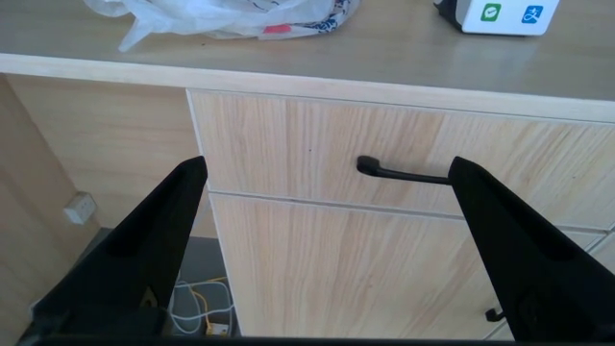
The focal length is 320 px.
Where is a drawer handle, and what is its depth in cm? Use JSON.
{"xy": [368, 163], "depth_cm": 30.8}
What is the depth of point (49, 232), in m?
1.049
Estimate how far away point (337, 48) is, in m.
0.309
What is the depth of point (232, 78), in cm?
26.7
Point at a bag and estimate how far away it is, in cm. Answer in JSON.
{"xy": [267, 19], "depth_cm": 28.4}
